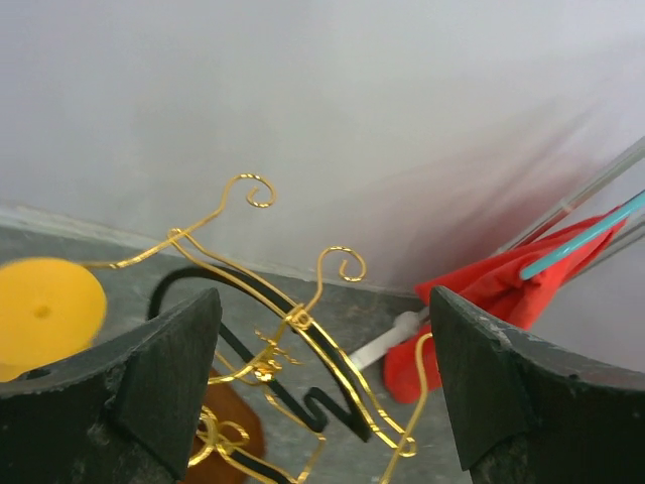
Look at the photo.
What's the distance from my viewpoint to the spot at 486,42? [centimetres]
approx. 42.8 cm
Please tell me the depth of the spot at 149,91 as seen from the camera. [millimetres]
approx. 425 mm
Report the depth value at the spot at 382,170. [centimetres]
approx. 55.2 cm
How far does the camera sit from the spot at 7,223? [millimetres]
approx. 518 mm
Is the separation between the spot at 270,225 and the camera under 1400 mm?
yep
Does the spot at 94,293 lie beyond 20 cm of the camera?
yep
